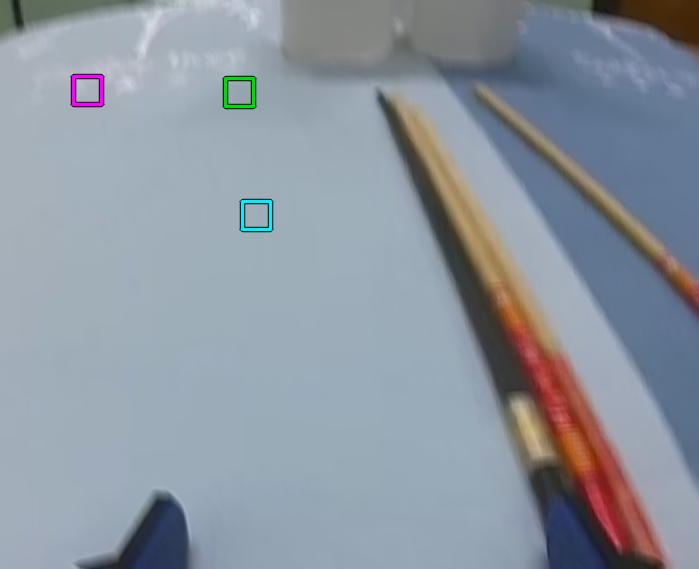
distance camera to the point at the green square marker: 29.6 centimetres
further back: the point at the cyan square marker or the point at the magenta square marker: The point at the magenta square marker
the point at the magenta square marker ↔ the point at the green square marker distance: 9.0 centimetres
